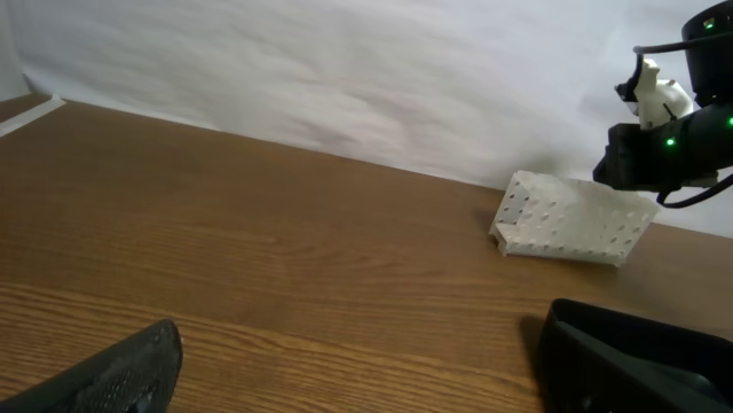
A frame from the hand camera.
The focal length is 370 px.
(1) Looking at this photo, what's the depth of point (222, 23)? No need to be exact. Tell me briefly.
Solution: 55 cm.
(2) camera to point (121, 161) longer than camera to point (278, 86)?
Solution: No
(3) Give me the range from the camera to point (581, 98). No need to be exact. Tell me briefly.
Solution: 56 cm.
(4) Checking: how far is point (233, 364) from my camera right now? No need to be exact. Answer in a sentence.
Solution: I'd estimate 28 cm.
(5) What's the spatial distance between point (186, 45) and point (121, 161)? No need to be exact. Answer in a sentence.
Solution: I'd say 21 cm.
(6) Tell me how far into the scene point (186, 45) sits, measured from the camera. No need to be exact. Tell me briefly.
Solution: Roughly 57 cm.
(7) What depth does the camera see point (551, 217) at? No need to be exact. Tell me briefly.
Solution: 45 cm, roughly.
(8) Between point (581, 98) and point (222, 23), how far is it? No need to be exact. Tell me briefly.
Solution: Estimated: 55 cm.
